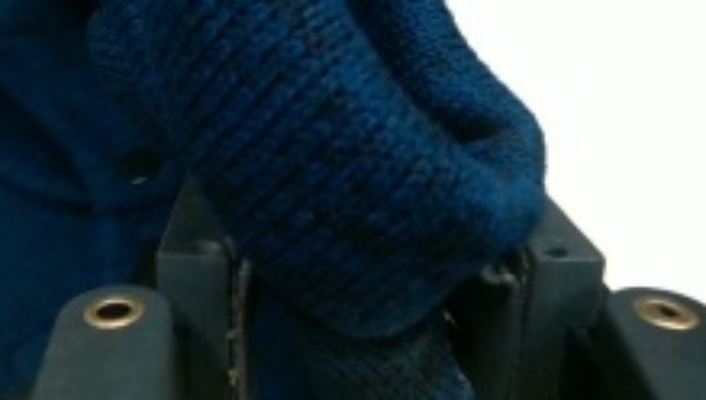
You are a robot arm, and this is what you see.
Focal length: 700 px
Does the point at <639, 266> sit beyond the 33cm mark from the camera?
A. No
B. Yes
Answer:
A. No
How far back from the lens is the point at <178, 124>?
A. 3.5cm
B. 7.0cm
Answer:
B. 7.0cm
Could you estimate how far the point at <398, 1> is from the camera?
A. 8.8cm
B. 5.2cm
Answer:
A. 8.8cm
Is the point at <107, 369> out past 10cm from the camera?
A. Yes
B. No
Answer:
B. No
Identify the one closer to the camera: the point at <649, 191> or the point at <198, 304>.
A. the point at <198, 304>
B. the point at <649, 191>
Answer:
A. the point at <198, 304>
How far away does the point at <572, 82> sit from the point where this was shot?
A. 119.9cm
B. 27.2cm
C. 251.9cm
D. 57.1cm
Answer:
B. 27.2cm
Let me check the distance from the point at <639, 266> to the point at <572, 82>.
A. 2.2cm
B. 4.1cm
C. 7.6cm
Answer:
C. 7.6cm
